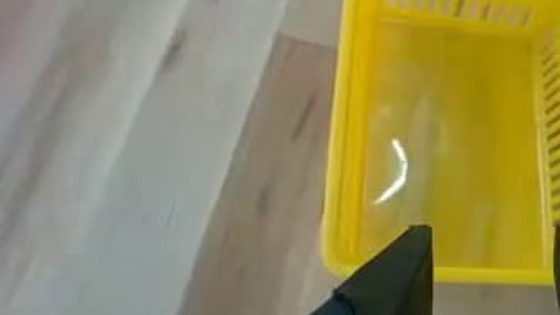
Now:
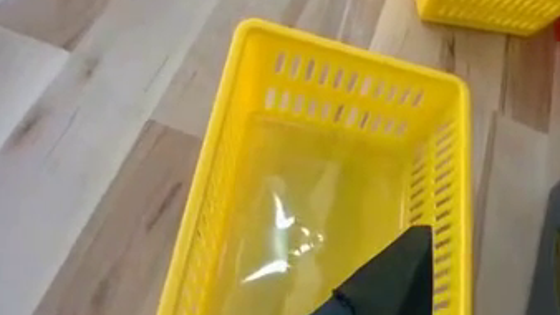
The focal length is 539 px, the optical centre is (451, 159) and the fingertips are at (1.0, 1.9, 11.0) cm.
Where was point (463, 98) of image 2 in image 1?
out of view
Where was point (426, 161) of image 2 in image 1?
[559, 46]
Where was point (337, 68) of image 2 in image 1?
out of view
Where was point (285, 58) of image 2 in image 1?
out of view
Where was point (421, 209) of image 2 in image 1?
[559, 97]
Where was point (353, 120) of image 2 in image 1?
[476, 12]
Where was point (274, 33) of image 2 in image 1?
out of view
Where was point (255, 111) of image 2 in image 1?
[378, 13]
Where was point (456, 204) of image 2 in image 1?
out of view
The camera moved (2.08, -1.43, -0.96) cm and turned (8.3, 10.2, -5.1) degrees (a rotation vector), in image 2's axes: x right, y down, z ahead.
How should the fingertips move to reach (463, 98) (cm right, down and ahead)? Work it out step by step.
In image 1: out of view, so can't triangulate
Depth ≈ 27.1 cm
Right of the camera = (x - centre x) · depth / focal length = (463 - 451) · 27.1 / 539 = 0.6 cm
Down from the camera = (y - centre y) · depth / focal length = (98 - 159) · 27.1 / 539 = -3.1 cm
From the fingertips = (right, down, depth) - fingertips = (0.6, -3.1, 27.1) - (1.0, 1.9, 11.0) = (-0.4, -5.0, 16.1) cm
Would closing now pinch that exact spot? no
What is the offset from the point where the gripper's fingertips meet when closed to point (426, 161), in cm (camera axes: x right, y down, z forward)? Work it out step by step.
In image 1: (559, 46)
Lens distortion: small
With the camera's turn undone = (559, 46) rotated by (-8.3, -10.2, 5.1) degrees = (466, 133)
Disparity in x = 466 - 426 = 40 px
Pixels from centre = 466 - 451 = 15 px
Depth = (focal length · move right - pixels from centre · move ahead) / disparity = (539 · 2.08 - 15 · (-0.96)) / 40 = (1121.12 - (-14.4)) / 40 = 1135.52 / 40 = 28.4 cm
Right of the camera = (x - centre x) · depth / focal length = (426 - 451) · 28.4 / 539 = -1.3 cm
Down from the camera = (y - centre y) · depth / focal length = (161 - 159) · 28.4 / 539 = 0.1 cm
From the fingertips = (right, down, depth) - fingertips = (-1.3, 0.1, 28.4) - (1.0, 1.9, 11.0) = (-2.3, -1.8, 17.4) cm
Would closing now pinch that exact spot? no
